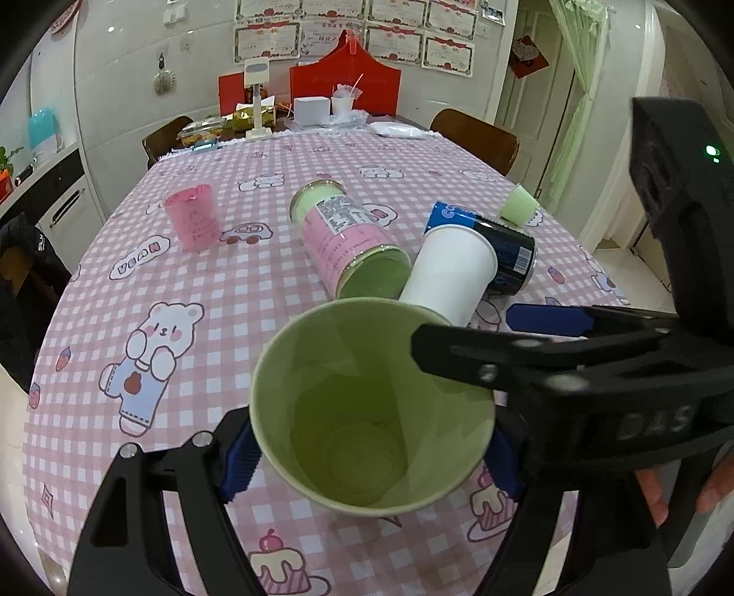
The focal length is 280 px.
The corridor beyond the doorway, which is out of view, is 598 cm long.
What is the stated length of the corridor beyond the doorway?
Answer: 598 cm
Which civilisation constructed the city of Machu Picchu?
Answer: The Inca civilisation constructed Machu Picchu.
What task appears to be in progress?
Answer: The gripper appears to be picking up or moving a light green container at the table.
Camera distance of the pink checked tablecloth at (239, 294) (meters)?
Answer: 0.245
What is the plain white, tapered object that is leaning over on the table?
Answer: It is a white cup.
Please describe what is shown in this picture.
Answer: The picture shows a black gripper at a long table with a checked, cartoon-patterned covering, on which several containers are placed, in a room with certificates on the wall.
